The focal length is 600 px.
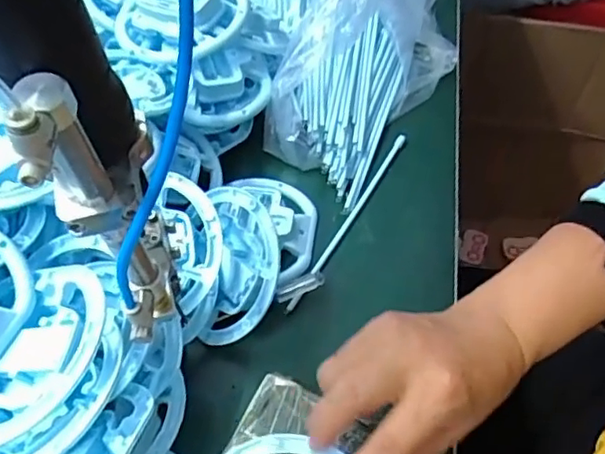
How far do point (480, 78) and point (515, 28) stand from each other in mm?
117

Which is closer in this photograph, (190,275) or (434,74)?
(190,275)

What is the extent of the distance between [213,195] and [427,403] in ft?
0.694

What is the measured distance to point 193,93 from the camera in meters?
0.469

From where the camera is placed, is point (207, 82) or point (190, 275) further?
point (207, 82)

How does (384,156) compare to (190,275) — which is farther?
(384,156)

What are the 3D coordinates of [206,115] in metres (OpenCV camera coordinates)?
(-0.072, -0.085, 0.476)

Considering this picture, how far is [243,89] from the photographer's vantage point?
19.26 inches

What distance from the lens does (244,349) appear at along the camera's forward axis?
0.416 metres

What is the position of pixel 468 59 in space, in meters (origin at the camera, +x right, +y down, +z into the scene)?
(0.314, -0.311, 1.120)

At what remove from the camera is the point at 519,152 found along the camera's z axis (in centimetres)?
128.5

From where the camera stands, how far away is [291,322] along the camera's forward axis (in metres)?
0.425

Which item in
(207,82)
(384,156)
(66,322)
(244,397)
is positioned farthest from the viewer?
(384,156)

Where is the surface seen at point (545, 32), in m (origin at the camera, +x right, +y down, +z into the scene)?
(0.432, -0.341, 1.048)

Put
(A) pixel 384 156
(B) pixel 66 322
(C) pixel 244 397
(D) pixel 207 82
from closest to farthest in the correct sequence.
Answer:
1. (B) pixel 66 322
2. (C) pixel 244 397
3. (D) pixel 207 82
4. (A) pixel 384 156

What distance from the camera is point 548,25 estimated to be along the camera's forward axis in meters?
1.044

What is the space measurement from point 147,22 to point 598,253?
361 mm

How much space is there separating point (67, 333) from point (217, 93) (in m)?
0.226

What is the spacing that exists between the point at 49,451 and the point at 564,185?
1.309m

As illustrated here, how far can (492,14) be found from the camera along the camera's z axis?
41.24 inches

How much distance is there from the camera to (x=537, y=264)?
35.4cm

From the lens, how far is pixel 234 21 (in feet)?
1.573

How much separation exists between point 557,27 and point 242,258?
87.9 centimetres
